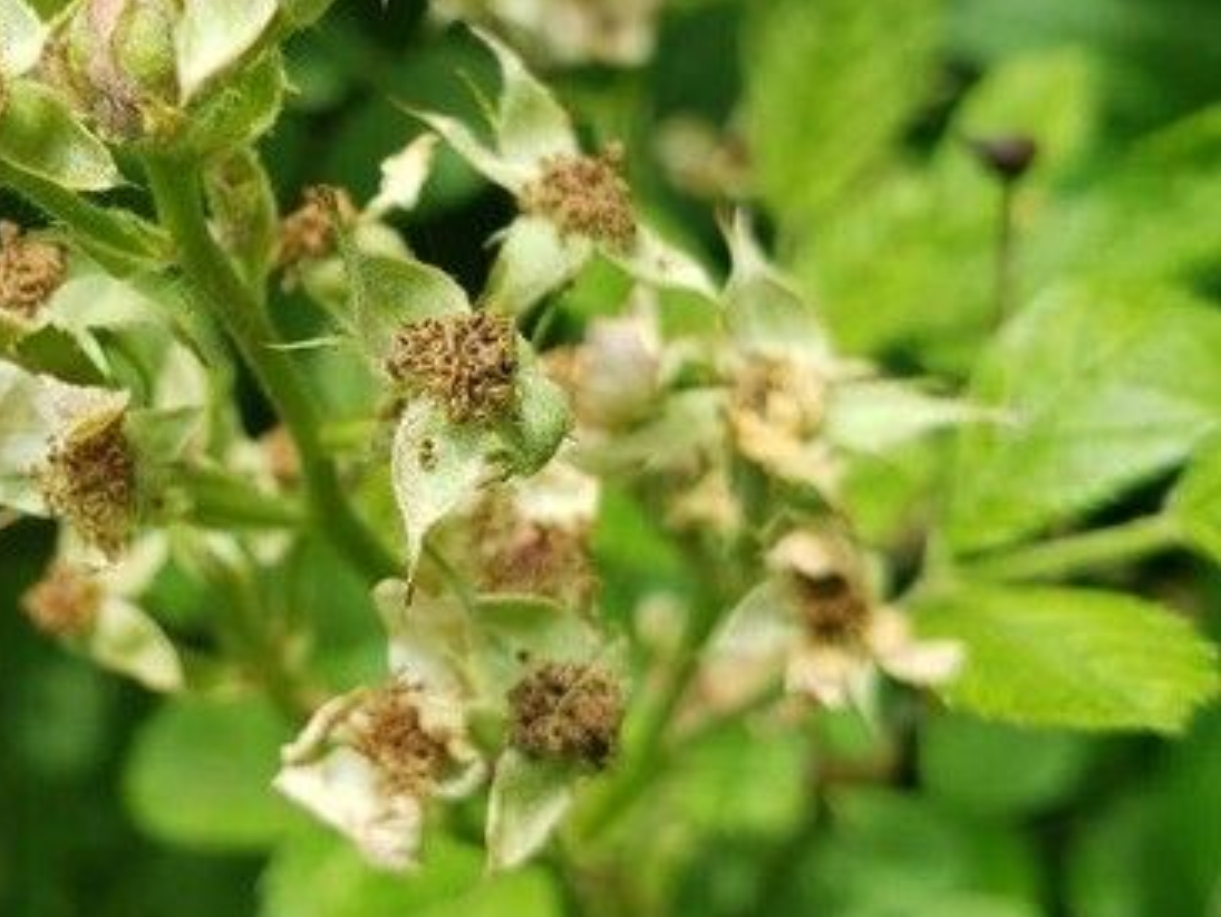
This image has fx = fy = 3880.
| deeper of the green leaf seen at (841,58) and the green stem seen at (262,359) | green leaf |
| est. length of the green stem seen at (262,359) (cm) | 2.2 |
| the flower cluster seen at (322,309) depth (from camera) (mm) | 203 |
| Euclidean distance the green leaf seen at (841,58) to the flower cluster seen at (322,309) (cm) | 6.9 |
